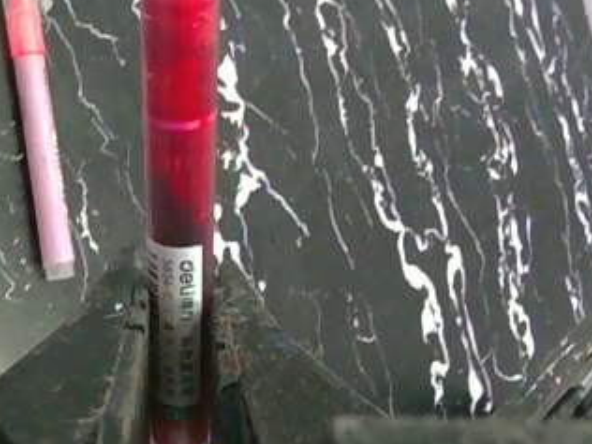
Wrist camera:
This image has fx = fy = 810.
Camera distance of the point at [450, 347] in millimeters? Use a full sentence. From the viewpoint of this photo, the point at [450, 347] is 497mm away.
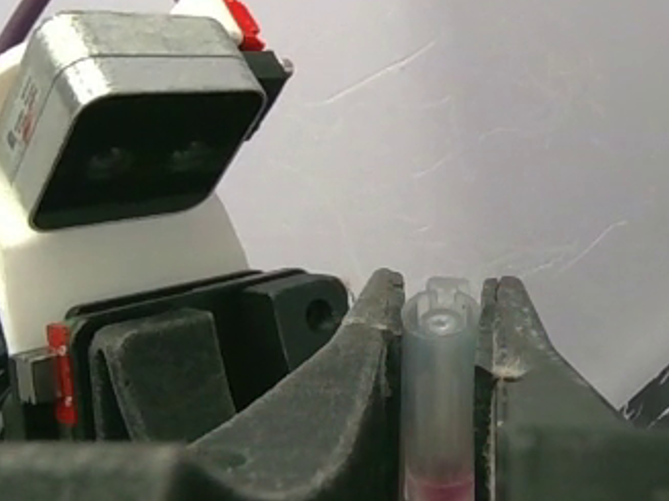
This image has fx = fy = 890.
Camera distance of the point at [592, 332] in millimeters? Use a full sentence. From the viewpoint of this photo, the point at [592, 332] is 713mm away.
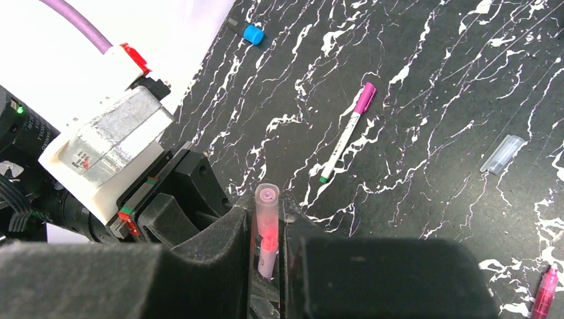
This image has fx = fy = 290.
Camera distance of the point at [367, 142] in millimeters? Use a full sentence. From the viewpoint of this photo, the point at [367, 142] is 363mm away.
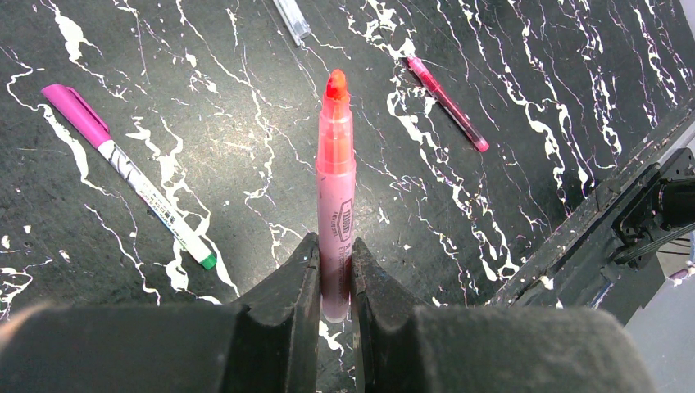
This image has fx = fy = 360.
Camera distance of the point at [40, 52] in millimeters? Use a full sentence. From the viewpoint of this photo, the point at [40, 52] is 209mm away.
